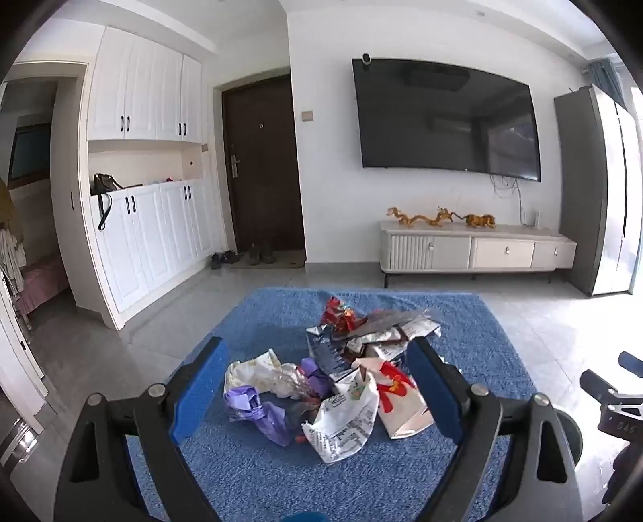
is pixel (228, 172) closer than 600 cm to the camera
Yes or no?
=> yes
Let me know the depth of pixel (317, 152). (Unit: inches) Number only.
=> 65.1
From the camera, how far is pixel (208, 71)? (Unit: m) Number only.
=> 1.829
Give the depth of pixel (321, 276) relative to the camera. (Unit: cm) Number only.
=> 188.9
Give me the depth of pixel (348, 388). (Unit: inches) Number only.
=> 10.2
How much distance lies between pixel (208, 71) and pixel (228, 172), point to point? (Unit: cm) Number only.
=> 126.9
